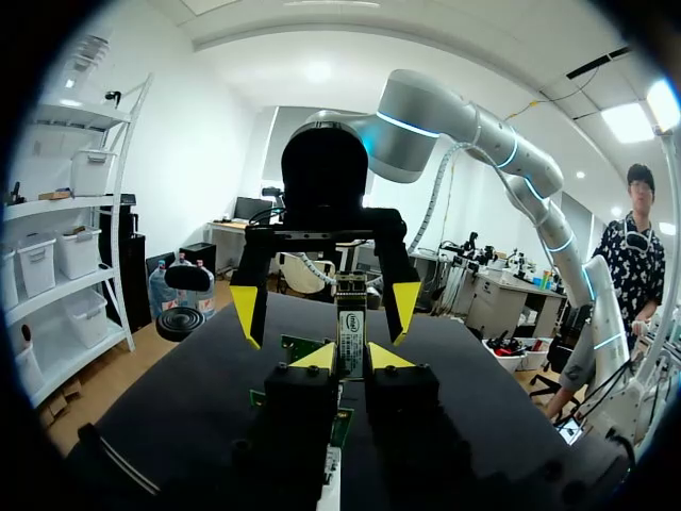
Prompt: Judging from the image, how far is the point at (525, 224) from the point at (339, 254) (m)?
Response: 2.871m.

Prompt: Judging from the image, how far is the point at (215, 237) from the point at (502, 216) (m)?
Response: 4.130m.

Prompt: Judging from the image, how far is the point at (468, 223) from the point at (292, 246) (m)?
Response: 3.278m.

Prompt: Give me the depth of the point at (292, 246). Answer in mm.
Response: 195mm.

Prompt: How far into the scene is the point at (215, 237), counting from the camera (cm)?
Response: 259.1cm.

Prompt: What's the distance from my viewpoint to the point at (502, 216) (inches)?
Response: 109.7in.

